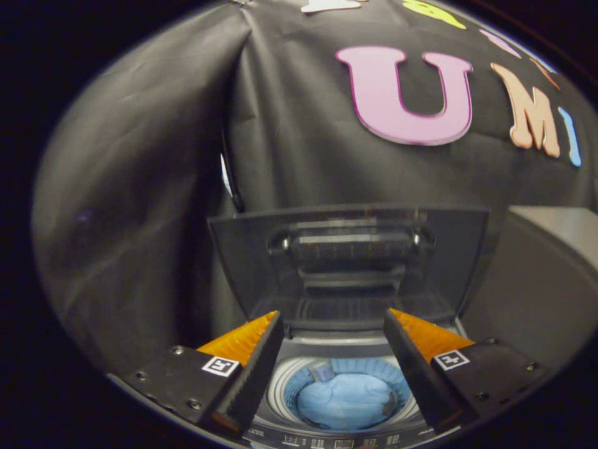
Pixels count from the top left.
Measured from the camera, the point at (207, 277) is 35cm away.
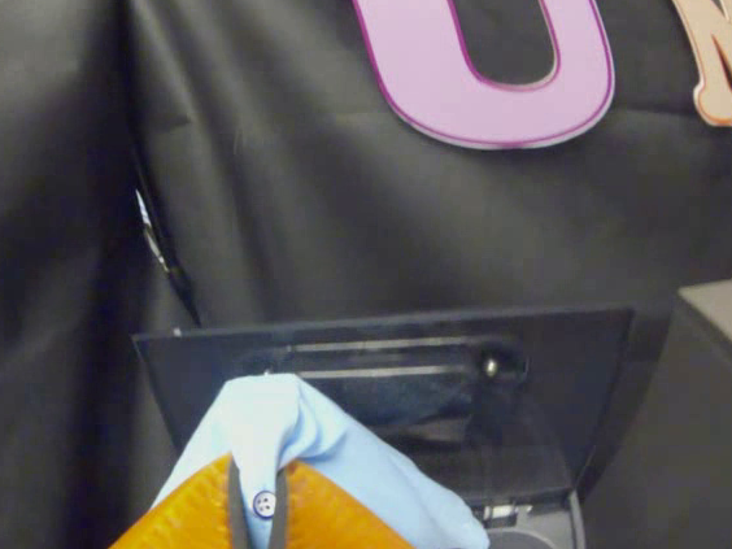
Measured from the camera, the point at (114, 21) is 31cm away.
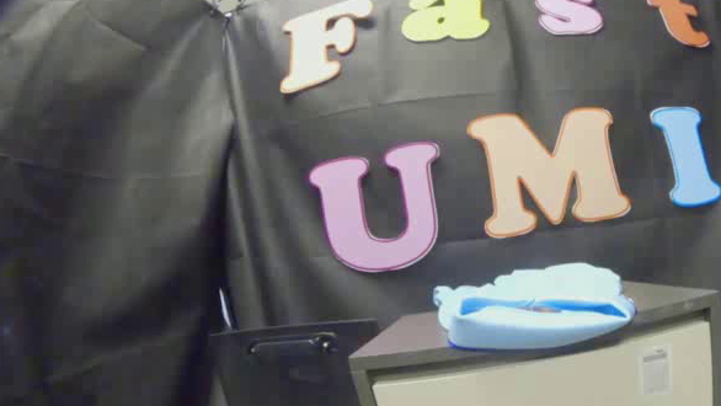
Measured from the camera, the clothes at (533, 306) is 34cm away.
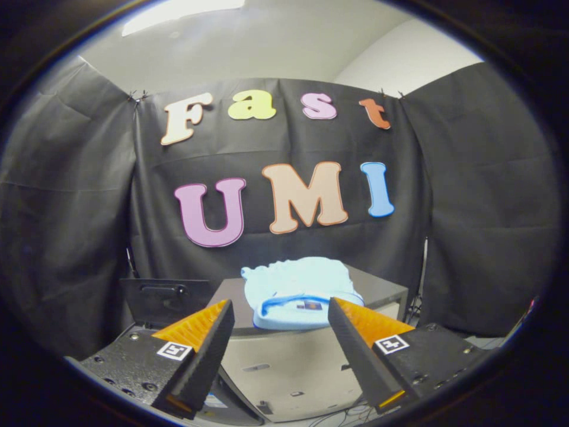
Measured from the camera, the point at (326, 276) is 40cm away.
